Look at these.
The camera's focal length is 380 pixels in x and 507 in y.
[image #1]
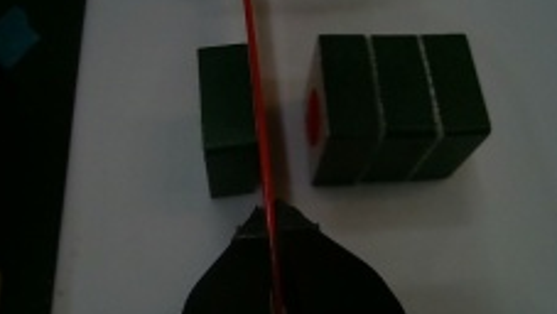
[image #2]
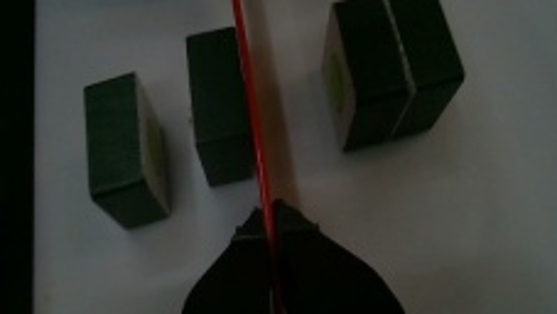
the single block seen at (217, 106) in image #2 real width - 0.020 metres
